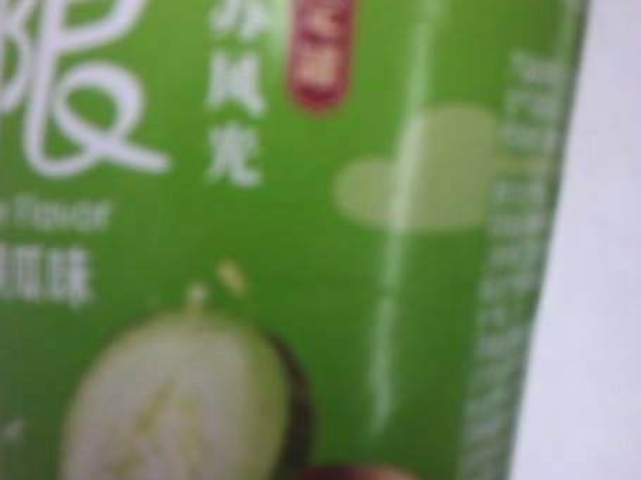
How far does the spot at (620, 332) lie from the point of view of this shot, in mm? Answer: ~266 mm.
Camera distance of the spot at (421, 225), in mm? Answer: ~55 mm.
Depth to the spot at (589, 148), please. I need it in mm. Answer: ~279 mm.
From where this photo was taken, how far away is the spot at (223, 214), in mm? Answer: ~51 mm.
The spot at (204, 179) is less than 20 mm from camera, true? Answer: No.
